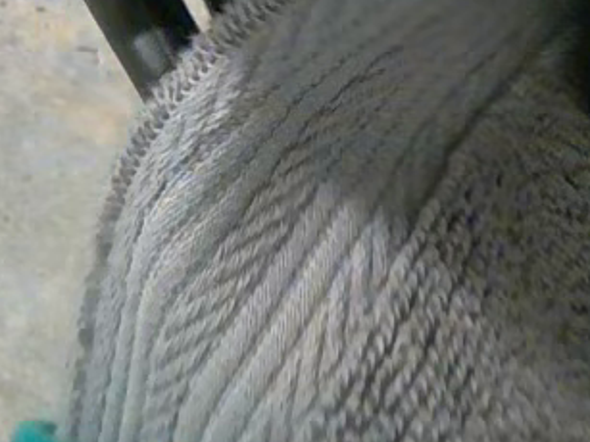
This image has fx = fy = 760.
How far into the scene is the surface at (60, 41), counting from the camera, in centimetres? Roughly is fine.
47 cm.

Estimate how far from the lens the surface at (79, 175) is. In centimetres, please. Roughly is fine.
48 cm.

Range to the surface at (8, 18), in centimetres? Roughly is fine.
46 cm.

